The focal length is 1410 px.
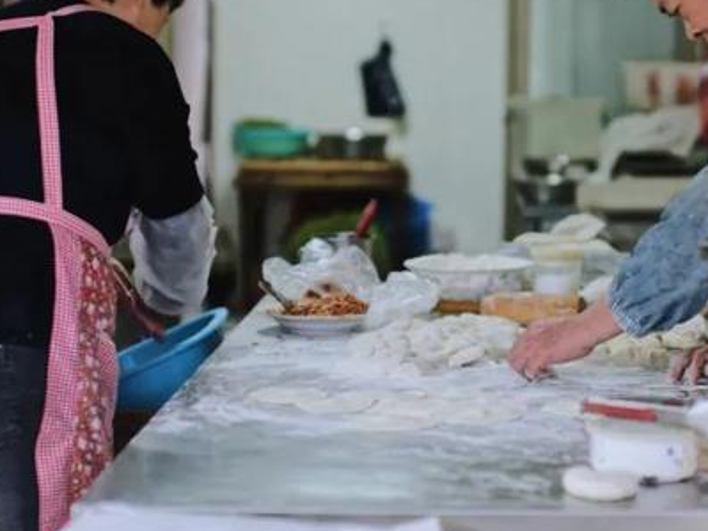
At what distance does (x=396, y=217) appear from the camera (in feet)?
26.5

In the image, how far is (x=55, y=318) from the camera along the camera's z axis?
105 inches

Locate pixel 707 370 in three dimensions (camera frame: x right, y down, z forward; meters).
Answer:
(0.65, 0.19, 2.56)

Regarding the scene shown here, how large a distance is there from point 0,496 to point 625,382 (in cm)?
116

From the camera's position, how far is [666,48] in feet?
25.7

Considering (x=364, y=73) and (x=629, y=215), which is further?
(x=364, y=73)

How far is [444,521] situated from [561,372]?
93 cm

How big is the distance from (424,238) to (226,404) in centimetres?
581

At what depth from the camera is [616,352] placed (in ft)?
9.16

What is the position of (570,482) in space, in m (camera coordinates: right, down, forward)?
(0.28, 0.28, 1.84)

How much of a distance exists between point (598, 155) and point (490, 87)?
2.73 ft

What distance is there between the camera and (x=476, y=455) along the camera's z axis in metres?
2.06

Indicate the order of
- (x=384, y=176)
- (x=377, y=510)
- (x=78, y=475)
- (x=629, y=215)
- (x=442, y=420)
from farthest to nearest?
(x=384, y=176), (x=629, y=215), (x=78, y=475), (x=442, y=420), (x=377, y=510)

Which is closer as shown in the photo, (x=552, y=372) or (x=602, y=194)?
(x=552, y=372)

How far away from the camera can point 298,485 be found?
1924mm

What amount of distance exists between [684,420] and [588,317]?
0.89ft

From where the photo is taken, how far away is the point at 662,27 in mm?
7794

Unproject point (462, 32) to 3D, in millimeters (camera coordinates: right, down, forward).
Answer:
(623, -1340, 8101)

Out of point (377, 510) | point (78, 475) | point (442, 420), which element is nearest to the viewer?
point (377, 510)

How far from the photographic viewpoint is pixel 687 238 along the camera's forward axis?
7.16 feet

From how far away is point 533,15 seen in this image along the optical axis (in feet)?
26.1

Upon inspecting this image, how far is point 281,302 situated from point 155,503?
1.46 metres

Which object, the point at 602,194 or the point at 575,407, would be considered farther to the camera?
the point at 602,194
